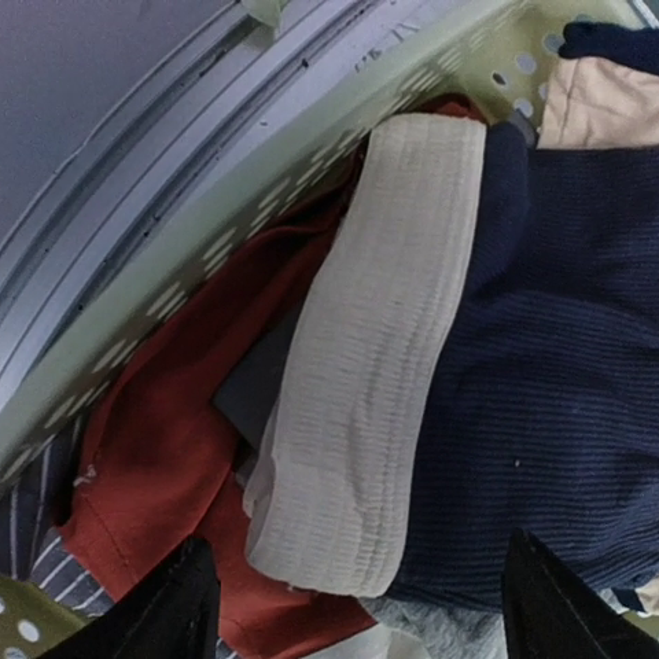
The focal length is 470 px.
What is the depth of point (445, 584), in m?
0.10
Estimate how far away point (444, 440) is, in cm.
10.6
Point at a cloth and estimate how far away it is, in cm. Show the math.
Location: (328, 486)
Endpoints: (295, 333), (434, 365)
Apparent size = √((434 - 295)² + (365 - 333)²) = 143 px
True size ≈ 3.2 cm
Distance from the camera = focal length · true size / apparent size = 470 · 3.2 / 143 = 10.5 cm
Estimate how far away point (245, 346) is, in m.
0.11
